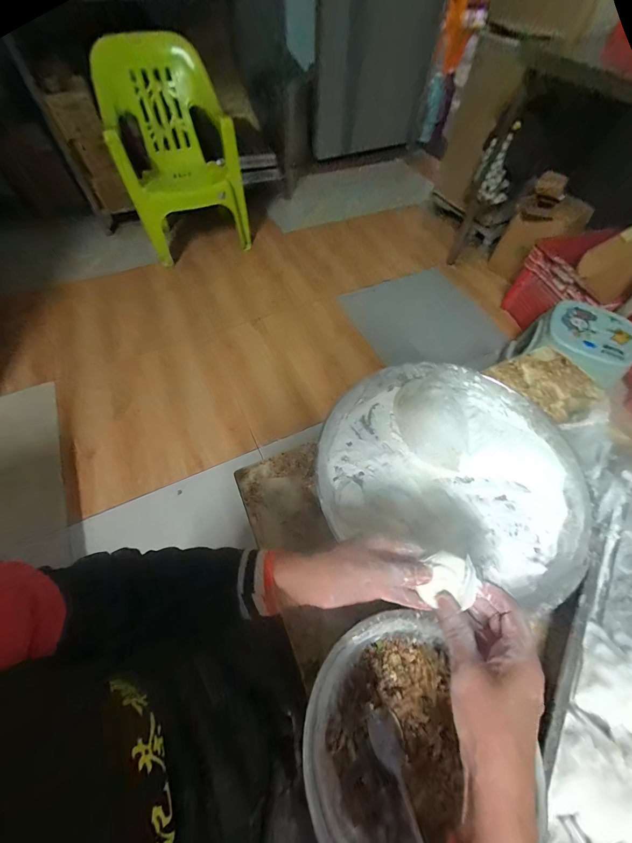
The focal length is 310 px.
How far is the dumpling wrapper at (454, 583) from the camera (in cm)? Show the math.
Edge pixels: (416, 587), (481, 587)
Real size ≈ 6.2 cm
Apparent size = 481 − 416 = 65 px
Depth = focal length × real size / apparent size = 310 × 6.2 / 65 = 29.6 cm
